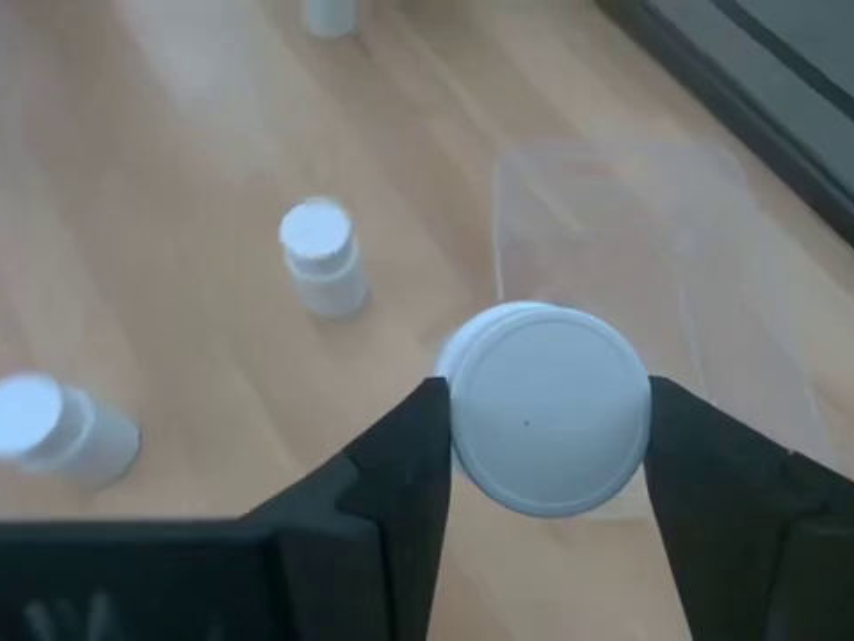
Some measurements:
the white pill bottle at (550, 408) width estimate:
3 cm
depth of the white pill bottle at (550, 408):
9 cm
